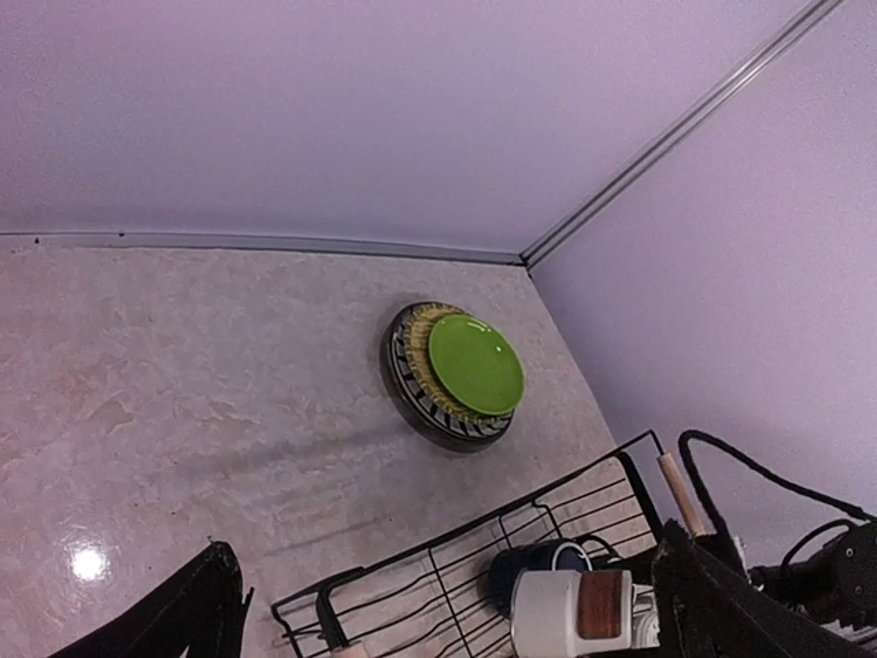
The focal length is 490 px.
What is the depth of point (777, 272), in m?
0.68
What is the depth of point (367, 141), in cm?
54.2
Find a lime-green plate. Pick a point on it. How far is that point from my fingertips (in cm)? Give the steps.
Where the fingertips would meet: pixel (445, 569), depth ≈ 9.4 cm
Lime-green plate: pixel (476, 363), depth ≈ 63.3 cm
Forward = object depth - fingertip depth = 63.3 - 9.4 = 53.9 cm
Right of the fingertips ≈ 4.6 cm
Down from the fingertips ≈ -0.7 cm
Straight-line distance = √(forward² + right² + down²) = √(53.9² + 4.6² + (-0.7)²) = 54.1 cm
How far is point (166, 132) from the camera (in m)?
0.39
